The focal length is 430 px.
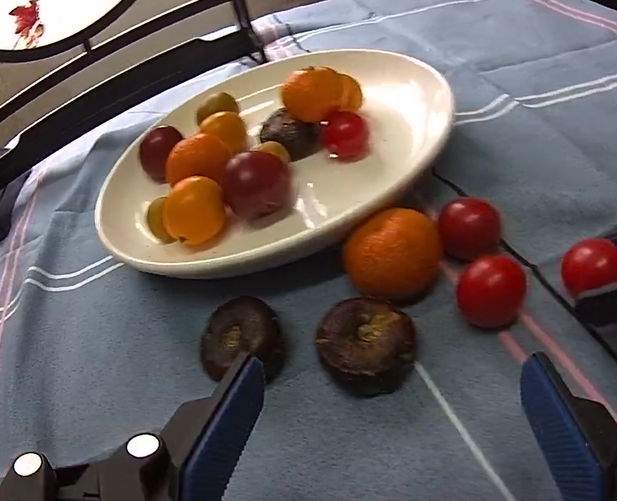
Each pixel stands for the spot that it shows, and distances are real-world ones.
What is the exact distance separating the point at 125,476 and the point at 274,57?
1.664ft

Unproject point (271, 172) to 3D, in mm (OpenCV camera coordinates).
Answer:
(-21, -43, 234)

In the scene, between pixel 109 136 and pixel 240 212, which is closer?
pixel 240 212

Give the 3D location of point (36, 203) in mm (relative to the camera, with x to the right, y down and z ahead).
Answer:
(-290, -47, 386)

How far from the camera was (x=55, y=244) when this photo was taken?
305 mm

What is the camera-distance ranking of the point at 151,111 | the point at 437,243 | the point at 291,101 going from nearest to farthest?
the point at 437,243 < the point at 291,101 < the point at 151,111

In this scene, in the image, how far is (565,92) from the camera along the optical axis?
0.945 feet

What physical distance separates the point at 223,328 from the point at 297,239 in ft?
0.169

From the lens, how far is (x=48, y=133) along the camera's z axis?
16.24 inches

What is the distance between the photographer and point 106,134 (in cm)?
43.8

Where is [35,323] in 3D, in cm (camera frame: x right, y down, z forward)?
(-18.4, 4.7, 24.2)

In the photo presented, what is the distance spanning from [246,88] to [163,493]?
357 mm

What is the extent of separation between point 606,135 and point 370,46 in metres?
0.284

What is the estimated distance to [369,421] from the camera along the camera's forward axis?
6.24 inches

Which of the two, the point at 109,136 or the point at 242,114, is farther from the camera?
the point at 109,136

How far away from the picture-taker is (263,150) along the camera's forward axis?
26.4 cm

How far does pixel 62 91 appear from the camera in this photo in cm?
98.4

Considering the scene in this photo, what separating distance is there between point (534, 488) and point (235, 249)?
0.623 ft

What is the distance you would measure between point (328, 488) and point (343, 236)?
0.365ft

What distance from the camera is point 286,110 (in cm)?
29.1

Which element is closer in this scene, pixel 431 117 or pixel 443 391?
pixel 443 391

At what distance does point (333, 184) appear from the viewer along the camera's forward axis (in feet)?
0.849

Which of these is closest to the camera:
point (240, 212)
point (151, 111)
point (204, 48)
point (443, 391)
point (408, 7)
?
point (443, 391)
